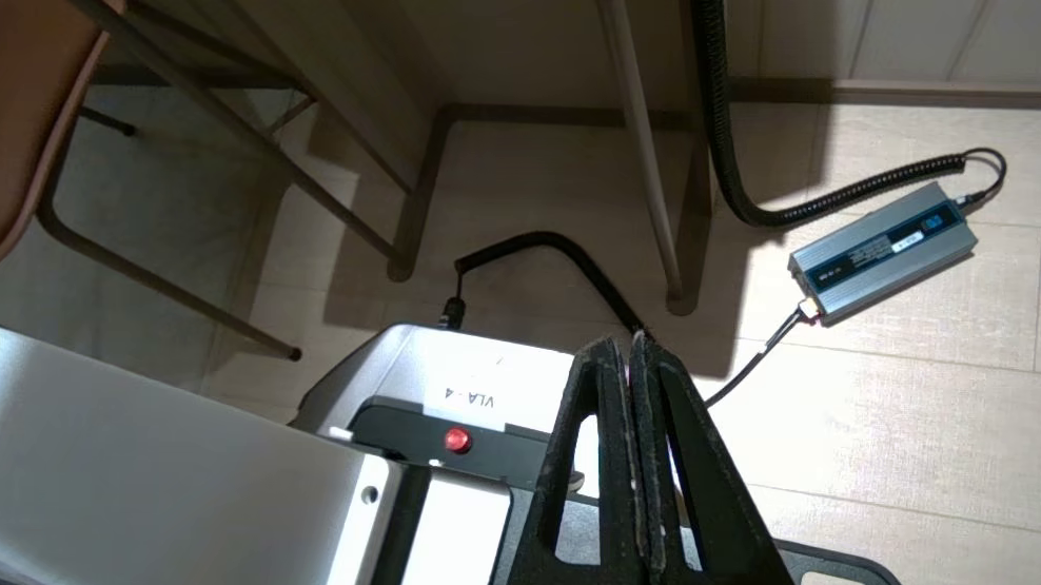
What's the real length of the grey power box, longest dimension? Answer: 22.5 centimetres
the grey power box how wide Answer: 10.8 centimetres
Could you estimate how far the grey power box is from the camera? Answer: 92.5 centimetres
